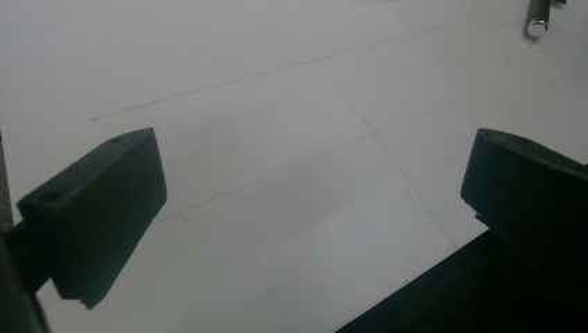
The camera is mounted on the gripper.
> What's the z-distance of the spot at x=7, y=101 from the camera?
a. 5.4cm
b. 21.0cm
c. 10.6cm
b
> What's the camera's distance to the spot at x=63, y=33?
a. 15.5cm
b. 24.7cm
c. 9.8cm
b
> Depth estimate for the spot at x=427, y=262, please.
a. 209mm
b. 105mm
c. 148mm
a
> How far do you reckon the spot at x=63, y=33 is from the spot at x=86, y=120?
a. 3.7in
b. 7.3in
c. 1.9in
a
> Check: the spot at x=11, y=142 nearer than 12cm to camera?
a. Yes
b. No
b
